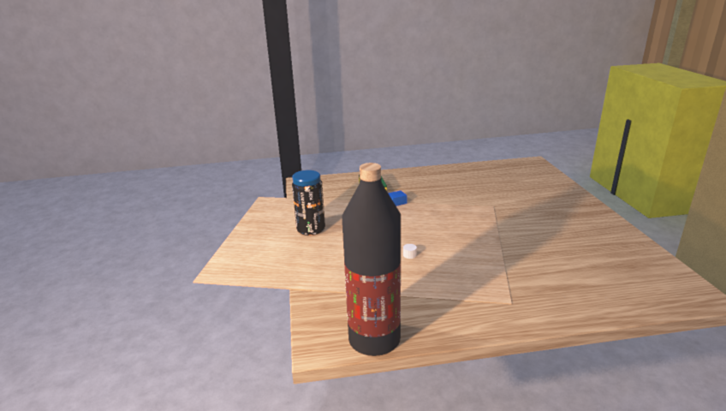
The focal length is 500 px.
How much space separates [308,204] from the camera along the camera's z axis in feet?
3.625

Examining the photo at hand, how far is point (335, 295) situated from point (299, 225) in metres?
0.250

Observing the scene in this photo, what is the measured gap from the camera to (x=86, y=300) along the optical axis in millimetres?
2130

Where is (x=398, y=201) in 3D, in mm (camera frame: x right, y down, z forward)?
(91, -10, 1267)

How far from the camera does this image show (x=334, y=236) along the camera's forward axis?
1.141 metres

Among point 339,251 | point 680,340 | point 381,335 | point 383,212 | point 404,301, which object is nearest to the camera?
point 383,212

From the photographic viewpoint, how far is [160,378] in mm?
1717

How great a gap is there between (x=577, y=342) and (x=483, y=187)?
0.591 metres

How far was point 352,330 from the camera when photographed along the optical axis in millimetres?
799

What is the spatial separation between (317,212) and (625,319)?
0.644 m

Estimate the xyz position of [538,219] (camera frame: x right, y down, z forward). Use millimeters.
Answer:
(422, 34, 1189)

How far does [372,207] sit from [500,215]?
0.611 metres

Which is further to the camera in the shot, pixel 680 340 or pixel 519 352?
pixel 680 340

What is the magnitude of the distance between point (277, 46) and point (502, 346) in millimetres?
1878

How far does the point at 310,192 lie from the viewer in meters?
1.093

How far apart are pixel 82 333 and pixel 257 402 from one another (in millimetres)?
832

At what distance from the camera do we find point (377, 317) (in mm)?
764

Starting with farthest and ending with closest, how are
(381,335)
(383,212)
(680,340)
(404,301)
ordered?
(680,340) > (404,301) > (381,335) > (383,212)

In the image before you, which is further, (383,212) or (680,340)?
(680,340)

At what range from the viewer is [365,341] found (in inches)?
31.02

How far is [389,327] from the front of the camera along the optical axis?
78.2cm

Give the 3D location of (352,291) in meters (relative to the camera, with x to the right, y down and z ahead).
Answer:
(-0.016, 0.132, 0.759)
